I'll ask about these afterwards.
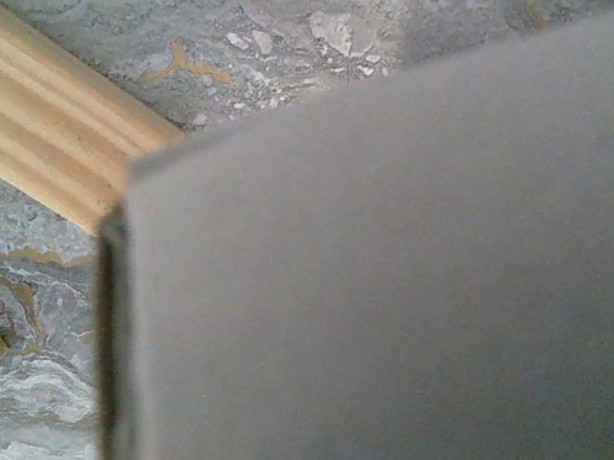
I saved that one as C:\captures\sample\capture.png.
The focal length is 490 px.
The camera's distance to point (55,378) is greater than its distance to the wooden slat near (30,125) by 3.9 centimetres.
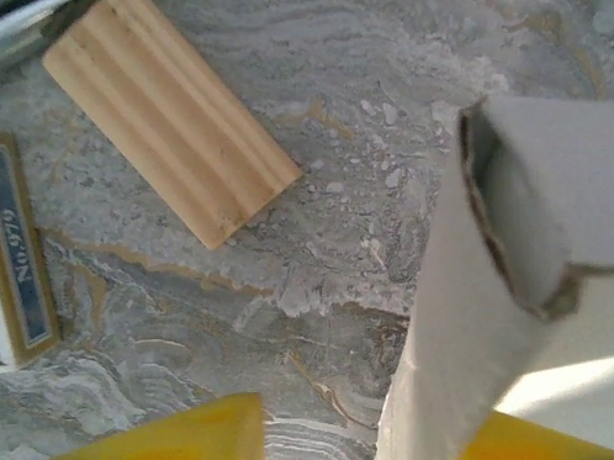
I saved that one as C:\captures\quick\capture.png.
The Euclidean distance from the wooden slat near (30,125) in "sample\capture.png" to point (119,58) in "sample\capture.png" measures 2.4 centimetres.
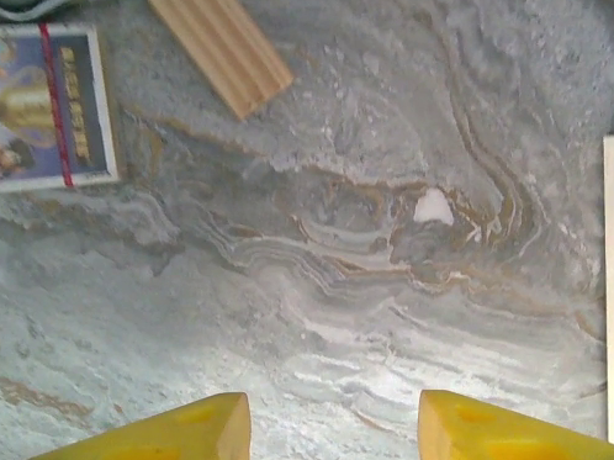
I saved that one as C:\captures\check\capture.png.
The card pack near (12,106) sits 18.3 centimetres from the camera.
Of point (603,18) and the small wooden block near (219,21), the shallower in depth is the small wooden block near (219,21).
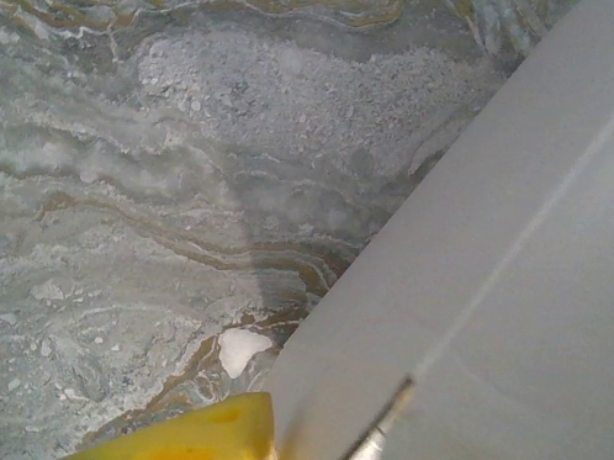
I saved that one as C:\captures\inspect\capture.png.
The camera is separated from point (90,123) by 19.3 centimetres.
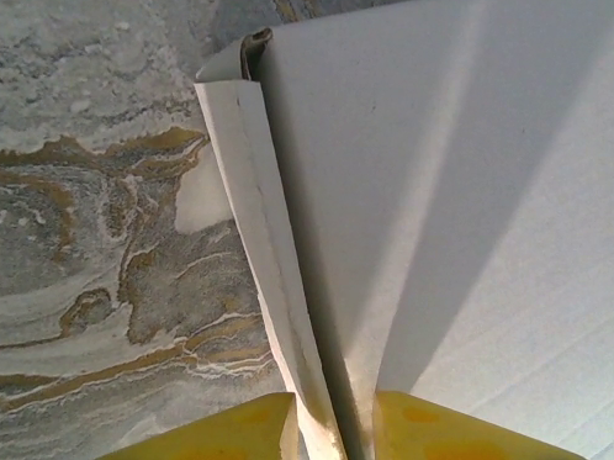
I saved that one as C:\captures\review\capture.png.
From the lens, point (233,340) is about 10.7 centimetres away.
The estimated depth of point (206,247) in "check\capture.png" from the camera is 22.0 centimetres.
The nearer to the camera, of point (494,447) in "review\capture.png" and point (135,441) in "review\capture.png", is point (494,447) in "review\capture.png".
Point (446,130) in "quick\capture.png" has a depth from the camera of 12.6 centimetres.
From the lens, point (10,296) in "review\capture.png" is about 8.3 centimetres away.
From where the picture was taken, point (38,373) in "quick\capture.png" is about 13.9 centimetres away.
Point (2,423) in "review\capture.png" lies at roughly 8.7 centimetres from the camera.
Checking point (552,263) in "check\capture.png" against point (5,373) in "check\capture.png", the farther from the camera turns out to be point (552,263) in "check\capture.png".
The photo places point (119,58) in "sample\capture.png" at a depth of 11.1 centimetres.
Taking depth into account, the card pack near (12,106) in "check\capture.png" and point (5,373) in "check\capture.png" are 11.1 centimetres apart.
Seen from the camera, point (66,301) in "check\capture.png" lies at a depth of 21.0 centimetres.
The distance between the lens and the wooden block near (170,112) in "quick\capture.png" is 11.4 centimetres.
